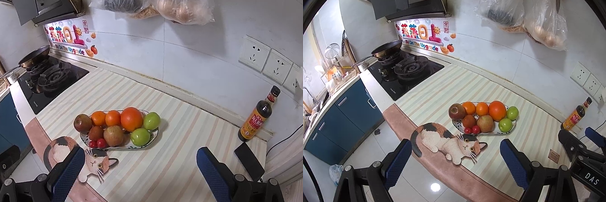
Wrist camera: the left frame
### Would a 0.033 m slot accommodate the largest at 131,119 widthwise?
no

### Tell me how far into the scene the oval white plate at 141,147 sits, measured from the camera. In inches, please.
16.4 in

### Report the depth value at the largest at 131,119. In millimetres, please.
438 mm

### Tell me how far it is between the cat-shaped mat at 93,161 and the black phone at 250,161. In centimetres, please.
55.0 cm

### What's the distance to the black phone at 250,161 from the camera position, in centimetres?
35.4 cm

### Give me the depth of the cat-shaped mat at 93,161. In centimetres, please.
42.0 cm

